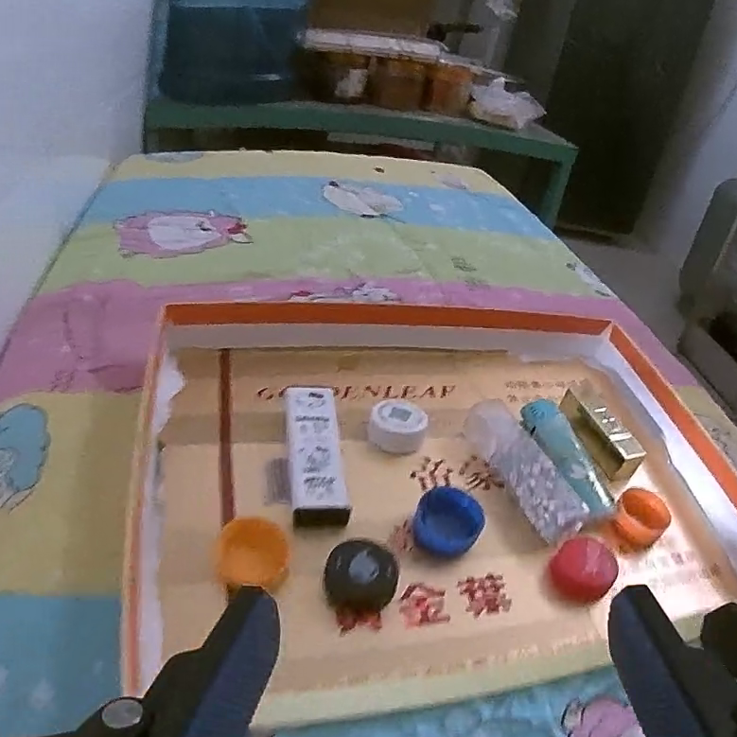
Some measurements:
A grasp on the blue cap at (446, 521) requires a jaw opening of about 30 mm.
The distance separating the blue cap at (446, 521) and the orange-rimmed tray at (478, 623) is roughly 49 mm.
